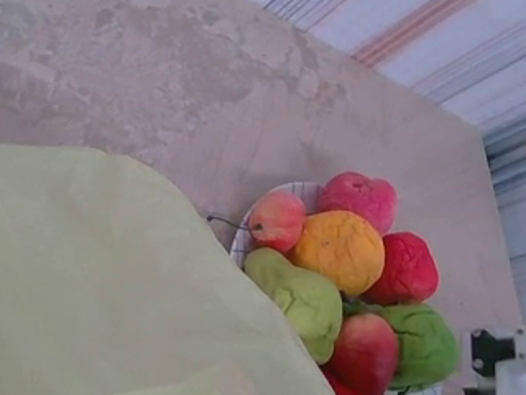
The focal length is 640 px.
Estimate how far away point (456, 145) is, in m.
0.752
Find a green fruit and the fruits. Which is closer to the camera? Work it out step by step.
Green fruit: at (301, 303), depth ~ 40.3 cm
Fruits: at (342, 283), depth ~ 45.3 cm
Depths: 40.3 < 45.3
Closer to the camera: green fruit
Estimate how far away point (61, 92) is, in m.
0.416
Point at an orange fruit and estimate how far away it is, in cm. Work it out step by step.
Position in the image: (337, 249)
Edges: (303, 226), (381, 271)
Apparent size = sqrt((381 - 303)**2 + (271 - 226)**2) = 90 px
Physical size ~ 6.4 cm
Distance = focal length * physical size / apparent size = 640 * 6.4 / 90 = 45.5 cm
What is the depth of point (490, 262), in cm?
72.2
